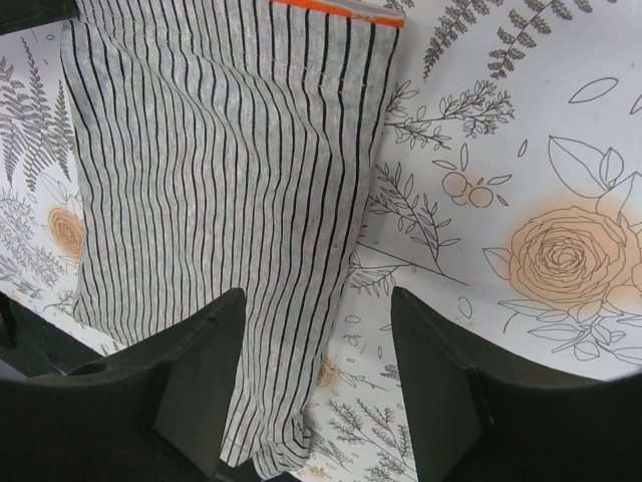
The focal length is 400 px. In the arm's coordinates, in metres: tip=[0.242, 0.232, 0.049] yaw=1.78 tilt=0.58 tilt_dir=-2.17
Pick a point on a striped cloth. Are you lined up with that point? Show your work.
Striped cloth: pixel (228, 115)
Going straight down, the gripper lands at: (352, 255)
Error right in the image ≈ -0.058 m
Error up in the image ≈ 0.057 m
Image right, in the arm's axes = (cos(yaw), sin(yaw)) = (cos(1.78), sin(1.78)) = (-0.208, 0.978)
Image up, in the arm's axes = (-sin(yaw), cos(yaw)) = (-0.978, -0.208)
Move = error right · image right + error up · image up = -0.058 · (-0.208, 0.978) + 0.057 · (-0.978, -0.208) = (-0.044, -0.069) m
New position = tip + move = (0.242, 0.232) + (-0.044, -0.069) = (0.198, 0.163) m
Length of the move = √((-0.044)² + (-0.069)²) = 0.082 m
Lined up (within 0.02 m)? 0.082 ≥ 0.02, so no
